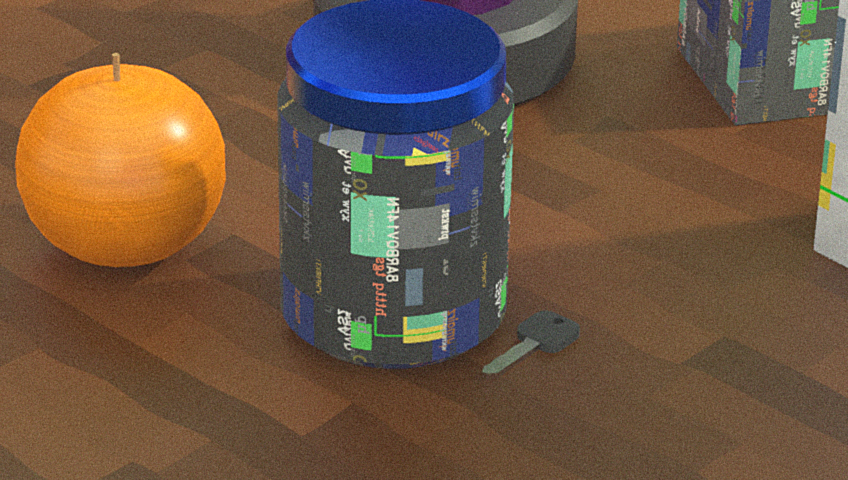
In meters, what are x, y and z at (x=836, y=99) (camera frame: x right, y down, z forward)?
(0.148, -0.050, 0.977)

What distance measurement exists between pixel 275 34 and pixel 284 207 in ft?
0.783

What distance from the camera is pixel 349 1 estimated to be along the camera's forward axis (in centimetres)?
110.8

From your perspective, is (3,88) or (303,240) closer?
(303,240)

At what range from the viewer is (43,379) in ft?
3.066

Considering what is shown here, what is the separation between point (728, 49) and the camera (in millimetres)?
1091

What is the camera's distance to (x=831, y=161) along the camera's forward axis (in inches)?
38.98

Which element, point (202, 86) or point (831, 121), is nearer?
point (831, 121)

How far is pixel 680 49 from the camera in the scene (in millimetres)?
1147

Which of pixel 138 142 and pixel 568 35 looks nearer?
pixel 138 142

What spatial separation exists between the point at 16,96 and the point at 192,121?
16.2cm

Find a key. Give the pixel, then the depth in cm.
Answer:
(534,339), 95.4 cm

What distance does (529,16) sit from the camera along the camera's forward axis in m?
1.099

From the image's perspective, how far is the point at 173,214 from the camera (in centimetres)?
96.6

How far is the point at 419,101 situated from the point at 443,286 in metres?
0.071

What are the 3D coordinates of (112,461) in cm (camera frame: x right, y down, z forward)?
(-10.2, 7.3, 89.4)

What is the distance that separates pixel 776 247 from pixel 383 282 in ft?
0.576

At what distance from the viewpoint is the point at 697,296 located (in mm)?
986
